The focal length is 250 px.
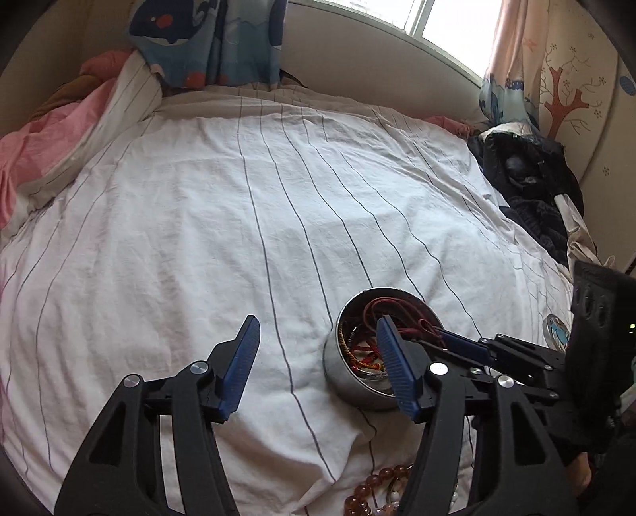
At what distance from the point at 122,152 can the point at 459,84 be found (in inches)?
54.95

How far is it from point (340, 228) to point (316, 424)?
226 millimetres

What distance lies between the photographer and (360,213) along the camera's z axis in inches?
13.44

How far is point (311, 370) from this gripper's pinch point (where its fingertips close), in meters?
0.074

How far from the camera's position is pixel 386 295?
204 millimetres

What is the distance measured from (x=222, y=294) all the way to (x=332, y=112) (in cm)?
65.7

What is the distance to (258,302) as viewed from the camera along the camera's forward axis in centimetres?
20.5

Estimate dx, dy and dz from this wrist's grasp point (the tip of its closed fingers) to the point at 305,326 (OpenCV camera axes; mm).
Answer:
(-9, 24, 78)

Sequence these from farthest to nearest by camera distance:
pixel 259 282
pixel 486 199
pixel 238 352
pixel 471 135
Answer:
pixel 471 135 > pixel 486 199 > pixel 259 282 > pixel 238 352

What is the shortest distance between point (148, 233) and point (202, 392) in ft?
0.707

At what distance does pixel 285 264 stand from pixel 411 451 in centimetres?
21.2

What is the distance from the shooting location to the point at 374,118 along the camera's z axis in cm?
68.9

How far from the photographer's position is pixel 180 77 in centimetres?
49.1

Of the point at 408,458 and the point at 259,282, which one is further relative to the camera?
the point at 259,282

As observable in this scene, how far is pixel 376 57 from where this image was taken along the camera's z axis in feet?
2.371

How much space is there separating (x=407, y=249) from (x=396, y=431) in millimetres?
221

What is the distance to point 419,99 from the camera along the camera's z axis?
876 mm

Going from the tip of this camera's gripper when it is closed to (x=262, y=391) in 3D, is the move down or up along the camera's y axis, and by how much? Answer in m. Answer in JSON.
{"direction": "down", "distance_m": 0.059}

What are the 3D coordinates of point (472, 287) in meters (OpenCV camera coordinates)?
(0.210, 0.039, 0.279)

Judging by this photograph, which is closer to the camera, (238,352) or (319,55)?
(238,352)

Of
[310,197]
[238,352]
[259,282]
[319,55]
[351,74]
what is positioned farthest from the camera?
[351,74]

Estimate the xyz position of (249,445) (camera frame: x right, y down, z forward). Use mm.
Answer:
(-41, 114, 113)

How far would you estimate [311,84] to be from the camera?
0.765 meters

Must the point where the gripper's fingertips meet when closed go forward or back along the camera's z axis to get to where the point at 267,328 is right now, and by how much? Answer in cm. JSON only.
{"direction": "forward", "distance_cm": 6.2}

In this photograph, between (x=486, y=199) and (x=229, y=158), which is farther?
(x=486, y=199)

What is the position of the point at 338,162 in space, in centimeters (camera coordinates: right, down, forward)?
(4.6, -19.5, 46.9)

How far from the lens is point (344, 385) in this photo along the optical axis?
0.163 metres
